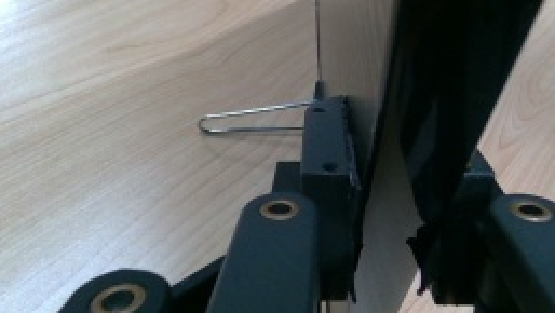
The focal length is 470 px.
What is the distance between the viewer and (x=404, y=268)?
8.4 centimetres

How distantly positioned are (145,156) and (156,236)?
47mm

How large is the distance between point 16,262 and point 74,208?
0.033m

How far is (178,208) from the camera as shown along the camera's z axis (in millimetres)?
252

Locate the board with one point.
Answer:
[361,3]

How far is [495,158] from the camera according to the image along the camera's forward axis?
33.2cm

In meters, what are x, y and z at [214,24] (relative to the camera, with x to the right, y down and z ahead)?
(-0.043, -0.093, 0.333)

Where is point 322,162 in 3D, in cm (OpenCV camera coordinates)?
(0.8, 0.1, 8.4)

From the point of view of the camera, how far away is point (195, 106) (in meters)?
0.291

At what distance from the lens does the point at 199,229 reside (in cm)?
24.9

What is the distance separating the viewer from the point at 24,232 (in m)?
0.228

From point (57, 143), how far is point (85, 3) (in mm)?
110

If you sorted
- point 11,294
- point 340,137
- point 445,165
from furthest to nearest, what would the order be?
point 11,294
point 340,137
point 445,165

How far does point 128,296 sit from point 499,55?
55 mm

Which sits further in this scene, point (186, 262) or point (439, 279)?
point (186, 262)

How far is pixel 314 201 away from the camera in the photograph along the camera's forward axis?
0.082 m

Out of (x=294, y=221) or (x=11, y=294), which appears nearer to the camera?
(x=294, y=221)

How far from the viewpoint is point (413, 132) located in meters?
0.063
